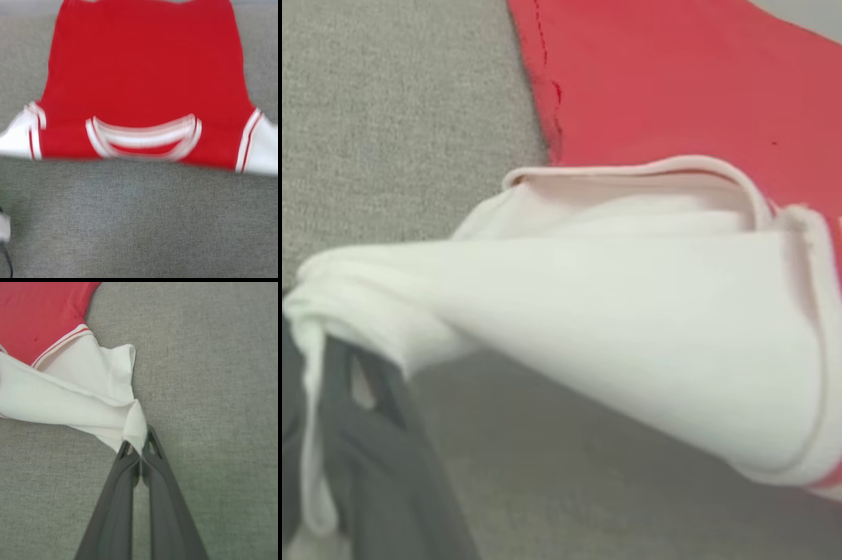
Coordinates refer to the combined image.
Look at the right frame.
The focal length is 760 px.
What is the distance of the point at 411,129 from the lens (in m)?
0.242

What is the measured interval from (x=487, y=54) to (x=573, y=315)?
20.7 centimetres

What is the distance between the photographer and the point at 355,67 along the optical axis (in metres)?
0.258

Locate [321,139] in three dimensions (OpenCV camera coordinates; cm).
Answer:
(-7.2, -4.3, 22.4)

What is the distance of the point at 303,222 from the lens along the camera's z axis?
0.651ft

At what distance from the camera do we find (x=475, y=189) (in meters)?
0.232

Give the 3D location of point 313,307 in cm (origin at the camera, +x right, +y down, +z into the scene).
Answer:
(-3.0, 0.3, 9.0)

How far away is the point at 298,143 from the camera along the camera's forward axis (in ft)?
0.719

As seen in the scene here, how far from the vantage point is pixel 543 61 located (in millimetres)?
299

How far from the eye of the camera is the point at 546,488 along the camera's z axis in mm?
175

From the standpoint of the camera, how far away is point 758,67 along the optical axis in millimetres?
367

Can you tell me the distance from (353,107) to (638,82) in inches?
4.88

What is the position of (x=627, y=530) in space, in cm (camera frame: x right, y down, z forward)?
(1.3, 5.4, 17.6)

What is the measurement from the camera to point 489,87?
0.909ft
